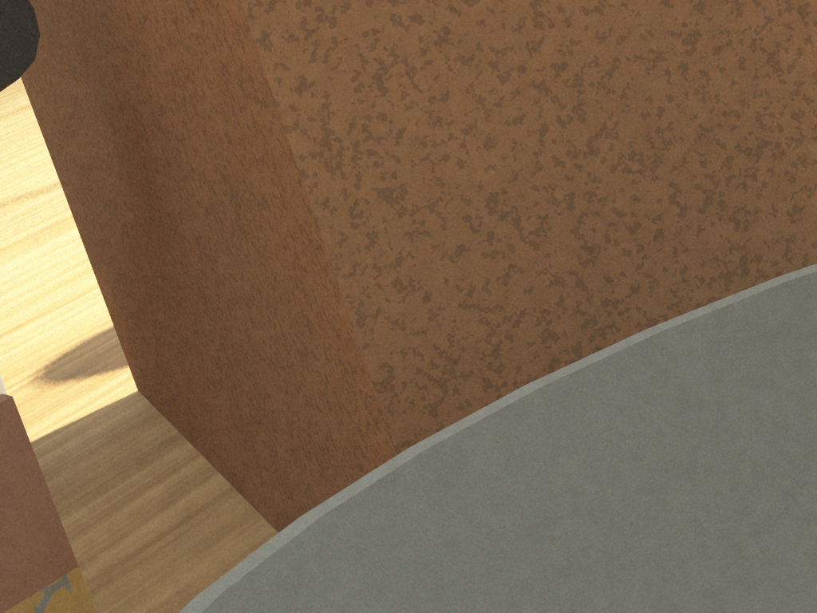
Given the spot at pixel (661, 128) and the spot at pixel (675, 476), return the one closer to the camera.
The spot at pixel (675, 476)
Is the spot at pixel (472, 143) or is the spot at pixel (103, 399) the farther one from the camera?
The spot at pixel (103, 399)
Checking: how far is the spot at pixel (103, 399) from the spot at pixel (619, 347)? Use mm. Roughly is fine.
~369 mm
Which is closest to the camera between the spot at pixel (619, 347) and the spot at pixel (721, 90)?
The spot at pixel (619, 347)
